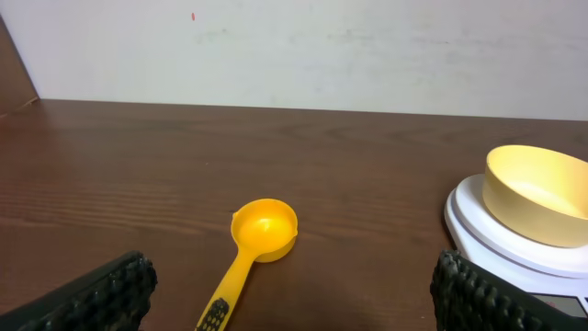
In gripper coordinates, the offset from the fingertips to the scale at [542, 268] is 21.5 cm right, 12.0 cm down and 12.1 cm forward.
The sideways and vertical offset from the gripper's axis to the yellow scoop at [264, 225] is 3.2 cm left and 11.9 cm down.
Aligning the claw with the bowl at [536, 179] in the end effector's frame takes 26.0 cm right and 8.2 cm down.
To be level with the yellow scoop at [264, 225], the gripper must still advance 17.9 cm.
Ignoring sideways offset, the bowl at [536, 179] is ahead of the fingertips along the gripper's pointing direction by 21.0 cm.
